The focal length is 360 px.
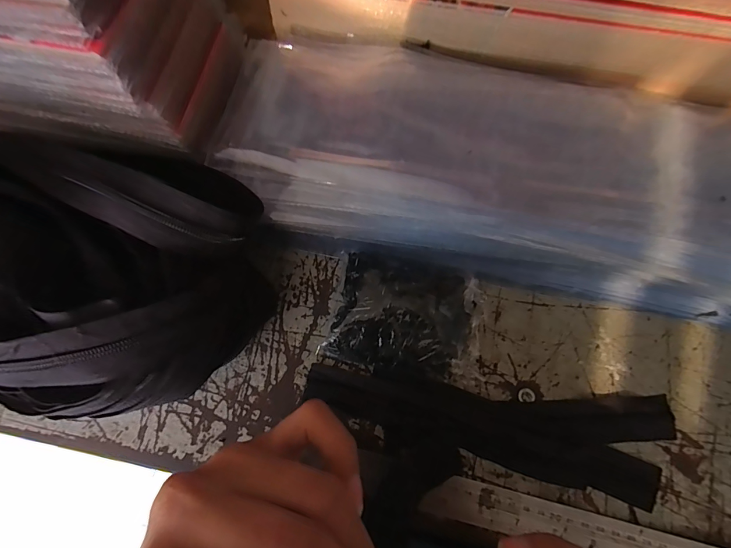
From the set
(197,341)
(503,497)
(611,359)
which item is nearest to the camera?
(197,341)

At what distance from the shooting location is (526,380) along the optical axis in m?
0.269

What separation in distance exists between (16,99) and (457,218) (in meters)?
0.326

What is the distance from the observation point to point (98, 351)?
16.6 centimetres

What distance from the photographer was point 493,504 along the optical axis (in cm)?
24.7

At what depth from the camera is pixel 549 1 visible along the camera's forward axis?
0.844 ft

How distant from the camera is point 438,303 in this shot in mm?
253

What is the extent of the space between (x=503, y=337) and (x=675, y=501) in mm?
156

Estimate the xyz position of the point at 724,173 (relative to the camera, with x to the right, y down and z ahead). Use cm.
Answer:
(25.8, -7.2, 25.8)

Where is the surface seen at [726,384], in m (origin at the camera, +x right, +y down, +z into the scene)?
(0.273, 0.083, 0.271)

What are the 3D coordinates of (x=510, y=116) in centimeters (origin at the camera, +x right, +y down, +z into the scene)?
(10.9, -12.0, 27.1)

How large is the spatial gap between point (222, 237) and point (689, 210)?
0.307m

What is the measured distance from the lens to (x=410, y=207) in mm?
255

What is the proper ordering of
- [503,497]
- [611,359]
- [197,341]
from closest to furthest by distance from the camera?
[197,341] → [503,497] → [611,359]

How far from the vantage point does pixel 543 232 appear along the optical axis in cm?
24.6

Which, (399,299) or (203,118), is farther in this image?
(203,118)

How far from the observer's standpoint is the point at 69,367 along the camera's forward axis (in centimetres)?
16.6

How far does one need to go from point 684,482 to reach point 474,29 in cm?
36.7

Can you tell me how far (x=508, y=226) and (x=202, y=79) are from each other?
255 mm

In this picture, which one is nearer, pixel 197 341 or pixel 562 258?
pixel 197 341

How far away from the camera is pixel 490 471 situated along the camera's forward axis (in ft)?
0.835

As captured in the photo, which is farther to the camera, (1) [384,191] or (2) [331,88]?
(2) [331,88]

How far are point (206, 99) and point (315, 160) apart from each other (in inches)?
4.19
